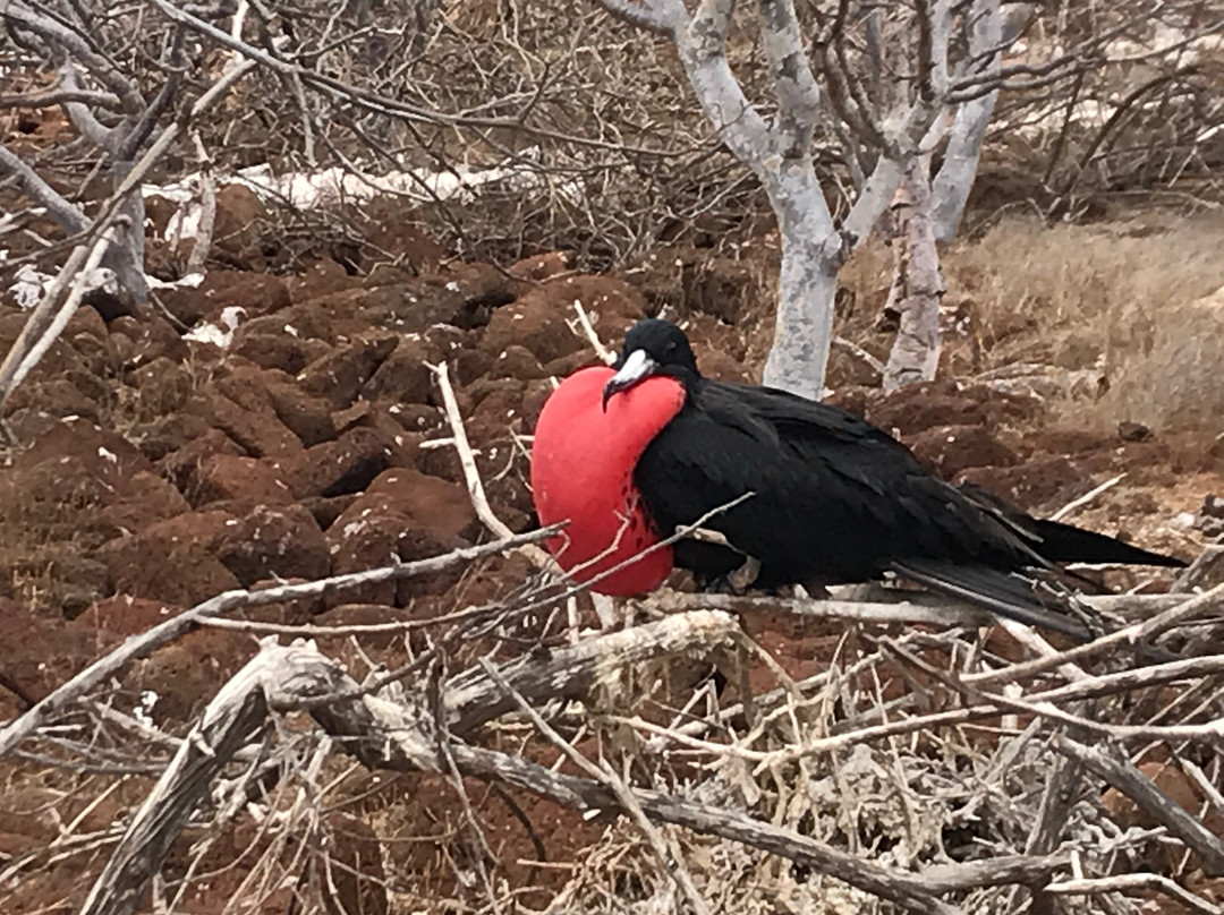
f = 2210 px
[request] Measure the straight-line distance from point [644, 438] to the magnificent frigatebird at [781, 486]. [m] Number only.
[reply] 0.19
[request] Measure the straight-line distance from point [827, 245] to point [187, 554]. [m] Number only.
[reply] 1.19
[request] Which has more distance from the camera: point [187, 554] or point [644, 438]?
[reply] point [187, 554]
